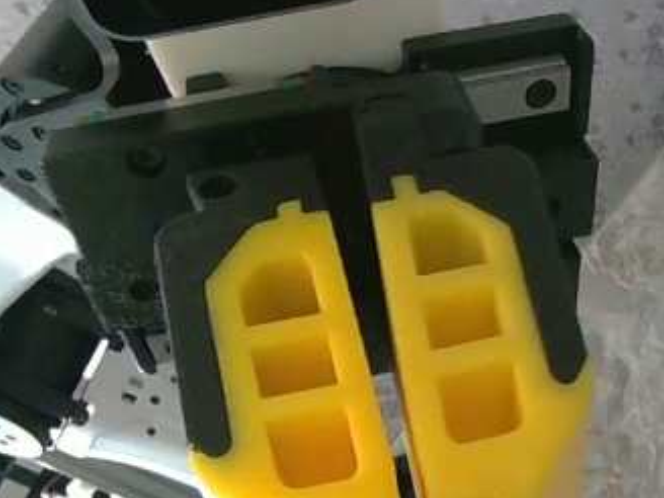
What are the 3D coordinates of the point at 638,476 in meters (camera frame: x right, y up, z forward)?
(0.212, -0.157, 0.517)

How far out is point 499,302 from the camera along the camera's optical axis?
0.344ft

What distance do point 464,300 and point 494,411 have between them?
16 millimetres

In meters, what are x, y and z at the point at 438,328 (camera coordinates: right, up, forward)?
(0.015, -0.011, 0.107)

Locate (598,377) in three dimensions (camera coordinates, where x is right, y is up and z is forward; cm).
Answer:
(21.5, -10.3, 61.4)

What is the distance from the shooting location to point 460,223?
11.2cm

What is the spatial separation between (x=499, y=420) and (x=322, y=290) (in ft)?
0.10

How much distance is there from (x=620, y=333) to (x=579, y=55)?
502mm

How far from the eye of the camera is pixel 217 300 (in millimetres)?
112

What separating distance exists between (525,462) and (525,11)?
69.1 cm

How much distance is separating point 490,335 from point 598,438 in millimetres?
517

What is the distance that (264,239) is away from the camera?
117 millimetres

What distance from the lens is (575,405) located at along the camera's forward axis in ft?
0.31

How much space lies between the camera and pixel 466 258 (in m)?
0.12

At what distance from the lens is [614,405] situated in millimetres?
579

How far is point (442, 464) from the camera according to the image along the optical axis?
0.306ft

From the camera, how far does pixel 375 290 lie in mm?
133
